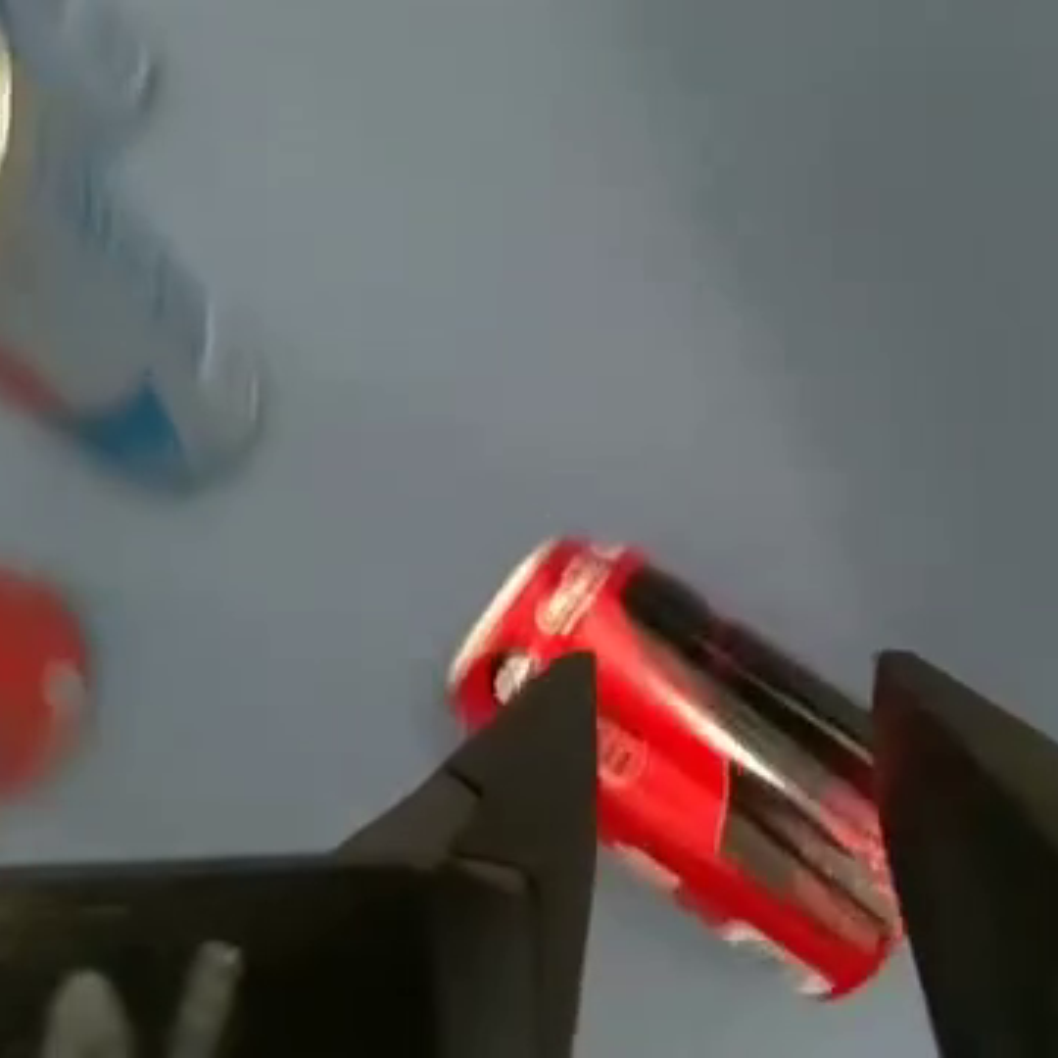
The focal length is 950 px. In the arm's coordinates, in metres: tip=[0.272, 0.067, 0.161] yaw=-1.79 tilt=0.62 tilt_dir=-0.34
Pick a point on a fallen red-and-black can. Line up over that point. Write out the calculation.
Fallen red-and-black can: at (689, 768)
Going straight down, the gripper lands at: (675, 730)
Offset right in the picture ≈ 0.002 m
Offset up in the picture ≈ -0.007 m
Picture right, in the arm's axes = (cos(yaw), sin(yaw)) = (cos(-1.79), sin(-1.79)) = (-0.217, -0.976)
Picture up, in the arm's axes = (-sin(yaw), cos(yaw)) = (0.976, -0.217)
Move = offset right × picture right + offset up × picture up = 0.002 × (-0.217, -0.976) + (-0.007) × (0.976, -0.217) = (-0.007, 0.000) m
Target = tip + move = (0.272, 0.067) + (-0.007, 0.000) = (0.265, 0.067) m
Distance to move = √((-0.007)² + 0.000²) = 0.007 m
Already lined up (within 0.02 m)? 0.007 < 0.02, so yes
